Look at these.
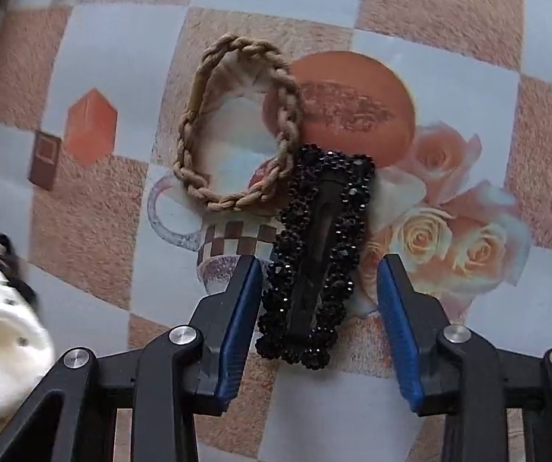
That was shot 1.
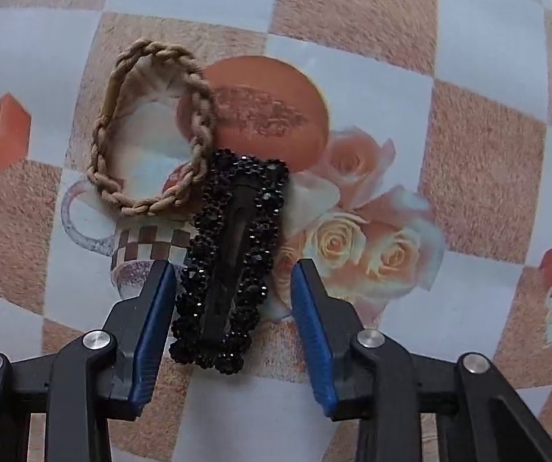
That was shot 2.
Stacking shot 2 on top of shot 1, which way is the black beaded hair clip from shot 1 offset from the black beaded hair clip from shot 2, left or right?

right

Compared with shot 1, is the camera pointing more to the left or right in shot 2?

right

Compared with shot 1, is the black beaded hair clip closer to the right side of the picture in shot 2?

no

